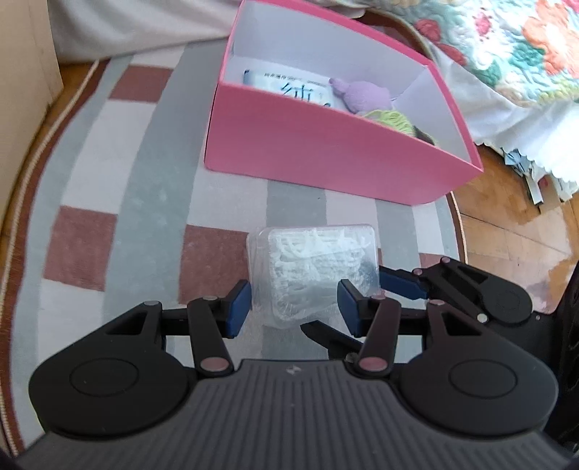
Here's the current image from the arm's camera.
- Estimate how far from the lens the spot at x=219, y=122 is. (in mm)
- Around 186 mm.
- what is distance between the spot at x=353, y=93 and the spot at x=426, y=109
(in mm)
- Around 113 mm.
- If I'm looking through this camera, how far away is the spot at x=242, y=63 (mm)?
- Around 316 mm.
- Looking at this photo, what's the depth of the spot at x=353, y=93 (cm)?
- Around 32.9 cm.
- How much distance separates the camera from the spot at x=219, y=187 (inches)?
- Around 9.7 in.
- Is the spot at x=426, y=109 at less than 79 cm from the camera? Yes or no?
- Yes.
